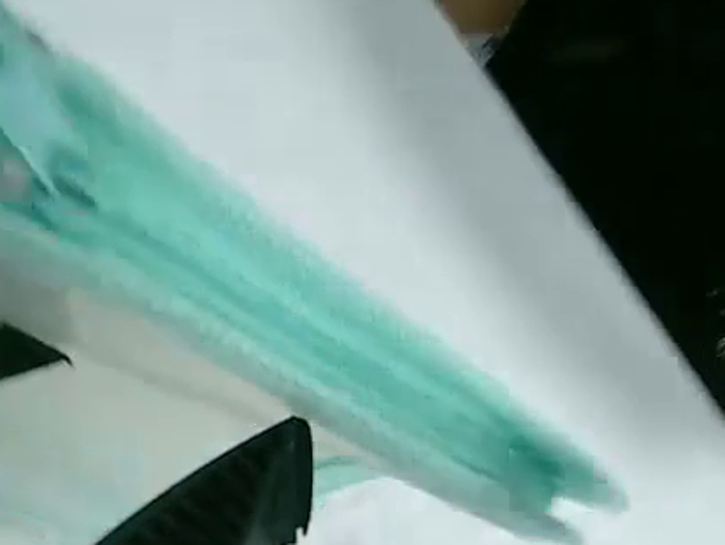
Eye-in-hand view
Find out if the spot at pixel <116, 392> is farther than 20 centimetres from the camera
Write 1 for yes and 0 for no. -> 1
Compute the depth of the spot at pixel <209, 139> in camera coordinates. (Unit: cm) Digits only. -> 41.2
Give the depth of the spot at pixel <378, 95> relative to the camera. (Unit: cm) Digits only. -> 49.1
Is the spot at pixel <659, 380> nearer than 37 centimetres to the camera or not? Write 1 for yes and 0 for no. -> 0
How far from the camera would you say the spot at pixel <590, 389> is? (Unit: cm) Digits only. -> 47.2
